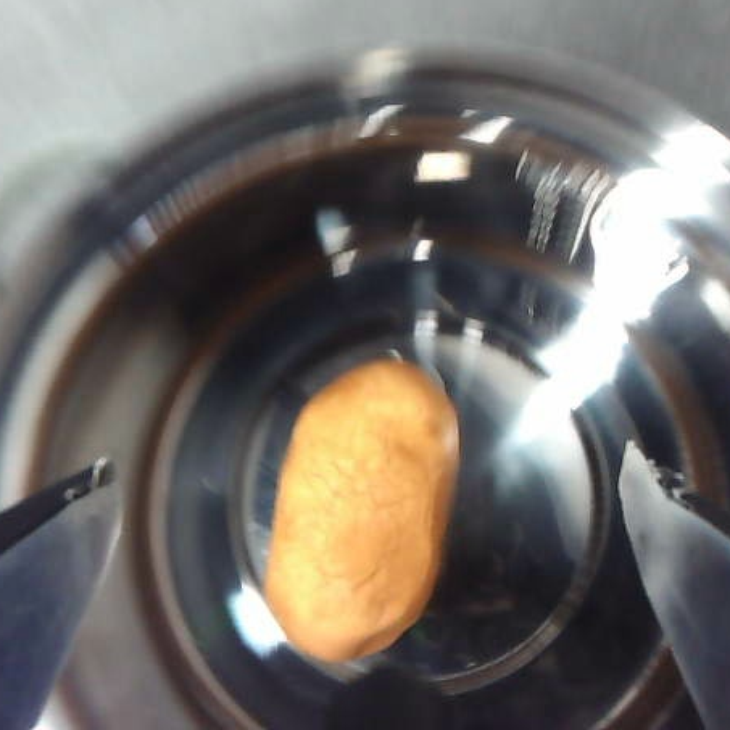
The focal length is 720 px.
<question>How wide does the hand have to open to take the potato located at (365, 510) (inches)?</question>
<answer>2.0 in</answer>
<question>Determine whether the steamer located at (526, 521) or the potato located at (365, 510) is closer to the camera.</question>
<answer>the potato</answer>
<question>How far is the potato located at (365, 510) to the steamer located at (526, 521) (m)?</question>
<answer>0.093 m</answer>
